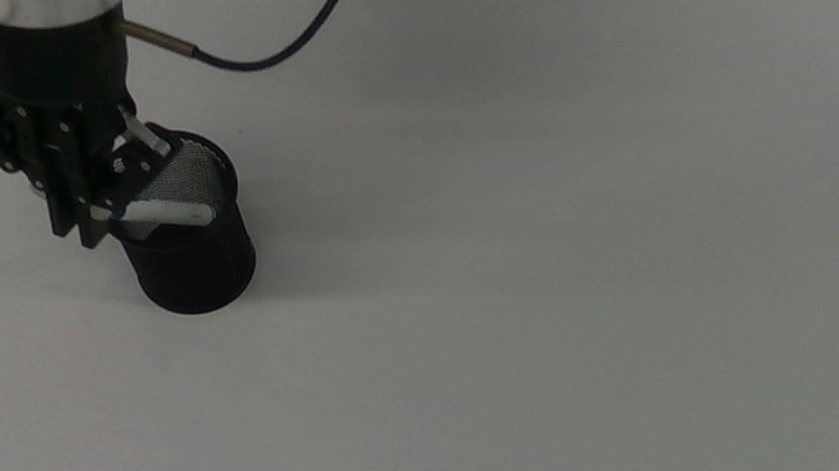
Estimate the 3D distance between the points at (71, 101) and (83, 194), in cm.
8.5
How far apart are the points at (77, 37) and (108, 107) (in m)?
0.05
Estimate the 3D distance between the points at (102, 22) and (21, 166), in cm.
12.9
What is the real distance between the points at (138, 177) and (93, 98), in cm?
5.4
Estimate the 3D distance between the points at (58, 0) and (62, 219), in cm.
19.3
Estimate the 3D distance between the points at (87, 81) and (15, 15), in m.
0.06
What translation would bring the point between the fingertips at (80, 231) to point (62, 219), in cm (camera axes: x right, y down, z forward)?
-0.6, -0.6, -1.3
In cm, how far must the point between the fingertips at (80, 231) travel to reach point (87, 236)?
1.8
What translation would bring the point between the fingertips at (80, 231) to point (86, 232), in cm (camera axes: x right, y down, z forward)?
1.0, 0.3, -1.9
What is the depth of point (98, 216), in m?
0.76
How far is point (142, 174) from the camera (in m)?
0.71
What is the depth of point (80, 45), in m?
0.65
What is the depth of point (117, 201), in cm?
73.7
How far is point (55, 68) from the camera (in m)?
0.65
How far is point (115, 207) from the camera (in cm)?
74.1
